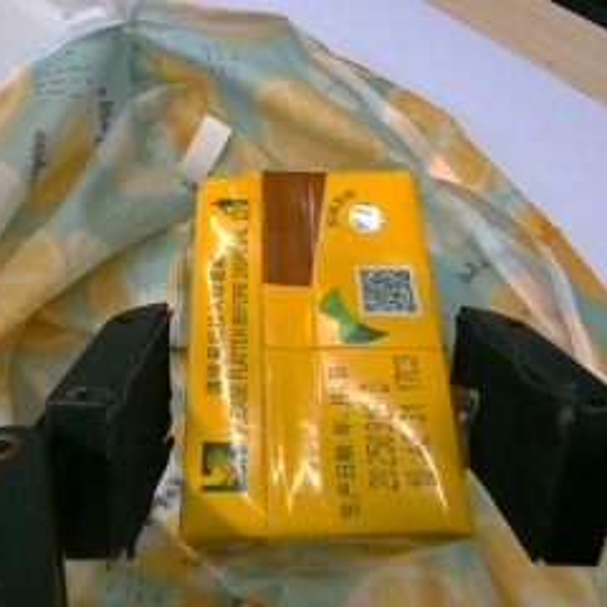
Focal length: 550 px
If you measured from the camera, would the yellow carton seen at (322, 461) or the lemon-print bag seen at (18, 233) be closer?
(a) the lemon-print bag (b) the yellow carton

b

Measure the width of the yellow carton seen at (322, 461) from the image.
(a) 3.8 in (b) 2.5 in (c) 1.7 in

c

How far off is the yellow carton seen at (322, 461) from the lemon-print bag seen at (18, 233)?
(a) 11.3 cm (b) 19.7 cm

a

